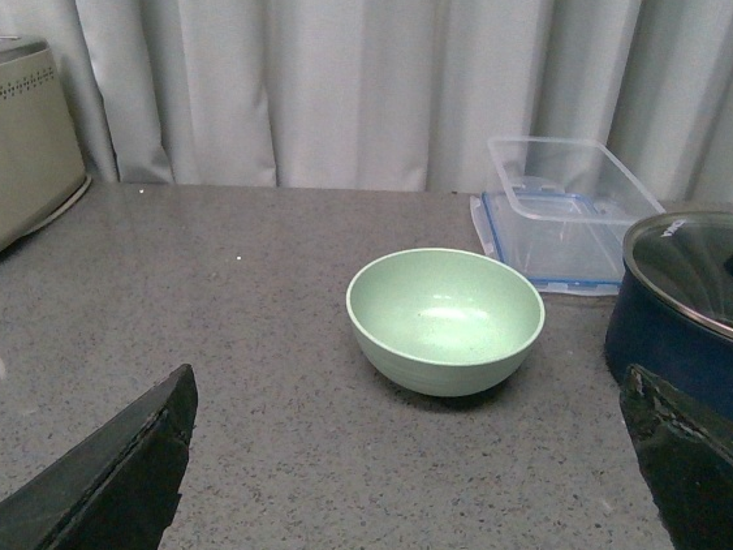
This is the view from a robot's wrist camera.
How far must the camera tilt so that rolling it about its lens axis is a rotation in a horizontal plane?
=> 58°
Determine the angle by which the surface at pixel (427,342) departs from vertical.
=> 84°
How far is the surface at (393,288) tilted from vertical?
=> 22°
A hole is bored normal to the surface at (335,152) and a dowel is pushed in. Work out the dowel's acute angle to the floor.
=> 3°
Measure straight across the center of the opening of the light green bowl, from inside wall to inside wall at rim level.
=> 0.130 m
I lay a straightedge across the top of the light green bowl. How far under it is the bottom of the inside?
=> 0.053 m
